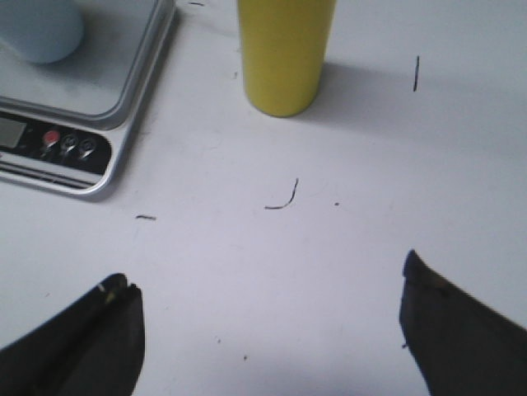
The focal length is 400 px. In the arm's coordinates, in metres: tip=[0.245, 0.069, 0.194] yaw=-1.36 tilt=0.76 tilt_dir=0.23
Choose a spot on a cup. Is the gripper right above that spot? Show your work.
Cup: pixel (284, 33)
Going straight down, the gripper lands at: (275, 335)
Offset right in the picture: about 0.011 m
Offset up in the picture: about 0.170 m
Picture right, in the arm's axes = (cos(yaw), sin(yaw)) = (cos(-1.36), sin(-1.36)) = (0.209, -0.978)
Picture up, in the arm's axes = (-sin(yaw), cos(yaw)) = (0.978, 0.209)
Move = offset right * picture right + offset up * picture up = 0.011 * (0.209, -0.978) + 0.170 * (0.978, 0.209) = (0.169, 0.025) m
New position = tip + move = (0.245, 0.069) + (0.169, 0.025) = (0.414, 0.094) m
Length of the move = sqrt(0.169^2 + 0.025^2) = 0.171 m
Lined up (within 0.02 m)? 0.171 >= 0.02, so no
